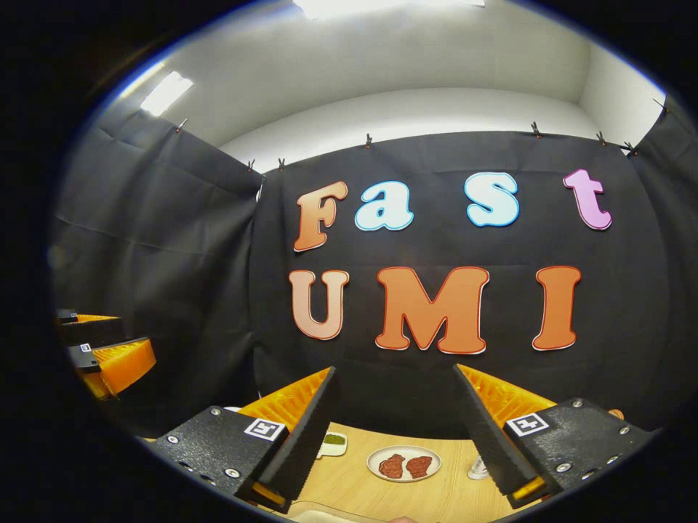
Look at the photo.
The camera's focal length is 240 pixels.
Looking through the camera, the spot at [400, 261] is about 75 cm away.
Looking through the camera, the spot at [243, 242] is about 112 cm away.
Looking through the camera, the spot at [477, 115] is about 77 cm away.
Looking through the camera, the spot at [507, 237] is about 59 cm away.
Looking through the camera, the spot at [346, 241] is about 88 cm away.
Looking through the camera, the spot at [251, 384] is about 96 cm away.
